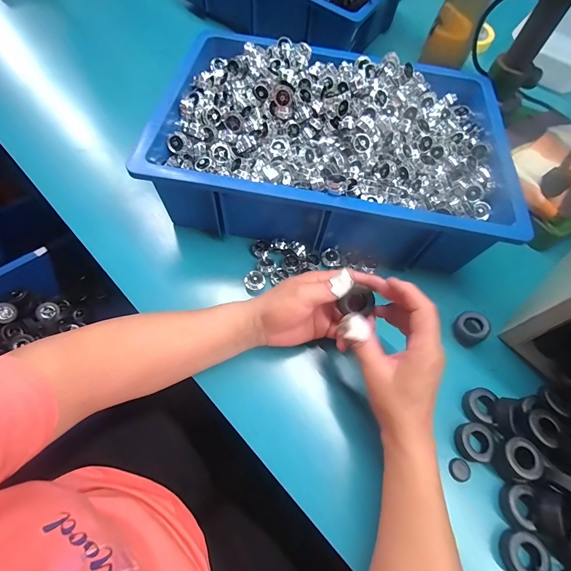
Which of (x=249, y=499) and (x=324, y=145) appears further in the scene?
(x=249, y=499)

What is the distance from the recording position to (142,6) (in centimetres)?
94.5

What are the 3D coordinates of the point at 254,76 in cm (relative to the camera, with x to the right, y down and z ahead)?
(-4.1, -28.4, 42.4)

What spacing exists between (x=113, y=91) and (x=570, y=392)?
5.628 feet

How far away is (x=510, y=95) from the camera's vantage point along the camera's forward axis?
0.541 metres

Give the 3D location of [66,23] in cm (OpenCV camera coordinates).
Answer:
(-77.3, -92.3, 110.1)

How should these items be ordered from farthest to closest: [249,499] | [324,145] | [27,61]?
[27,61], [249,499], [324,145]

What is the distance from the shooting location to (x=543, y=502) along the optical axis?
0.301 meters

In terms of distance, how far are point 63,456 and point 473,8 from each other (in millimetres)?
1043

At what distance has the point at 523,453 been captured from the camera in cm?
31.5

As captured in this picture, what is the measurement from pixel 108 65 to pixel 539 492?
1.703m

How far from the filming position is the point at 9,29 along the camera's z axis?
1155 mm

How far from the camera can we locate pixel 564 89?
0.705 m

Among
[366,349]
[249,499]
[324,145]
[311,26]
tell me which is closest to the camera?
[366,349]

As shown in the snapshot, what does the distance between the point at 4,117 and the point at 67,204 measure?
40.1cm

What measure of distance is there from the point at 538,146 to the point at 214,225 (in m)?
0.527

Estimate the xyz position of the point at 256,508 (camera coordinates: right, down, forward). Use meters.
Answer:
(-0.044, 0.338, 0.475)

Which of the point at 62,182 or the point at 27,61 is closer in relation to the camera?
the point at 27,61

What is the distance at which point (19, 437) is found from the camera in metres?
0.239

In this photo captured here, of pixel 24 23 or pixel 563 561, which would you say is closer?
pixel 563 561

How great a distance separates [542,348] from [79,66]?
1736 millimetres

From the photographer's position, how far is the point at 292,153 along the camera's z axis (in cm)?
41.4

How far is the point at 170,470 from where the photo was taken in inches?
19.73
